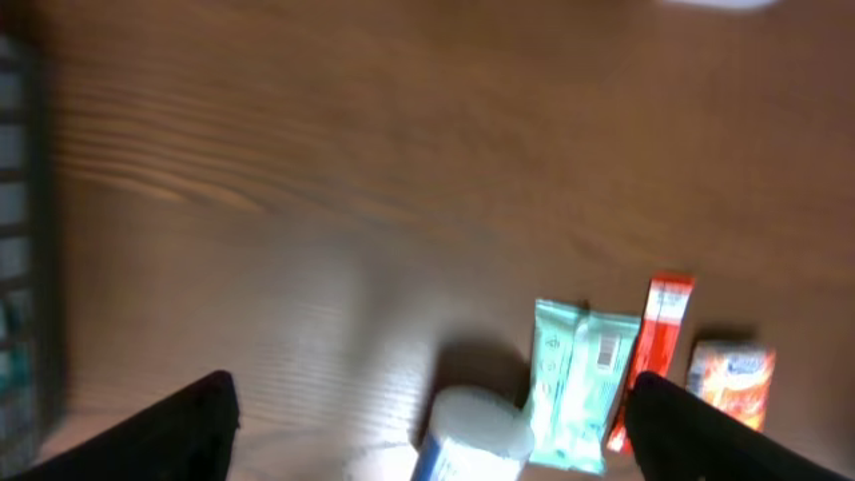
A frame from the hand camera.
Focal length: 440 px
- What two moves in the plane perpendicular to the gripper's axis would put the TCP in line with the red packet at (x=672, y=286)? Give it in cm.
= right 19.7, then down 11.6
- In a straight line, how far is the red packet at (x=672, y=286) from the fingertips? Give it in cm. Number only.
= 32.4
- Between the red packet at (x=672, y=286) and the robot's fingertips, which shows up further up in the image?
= the red packet at (x=672, y=286)
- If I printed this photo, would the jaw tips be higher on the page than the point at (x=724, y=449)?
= yes
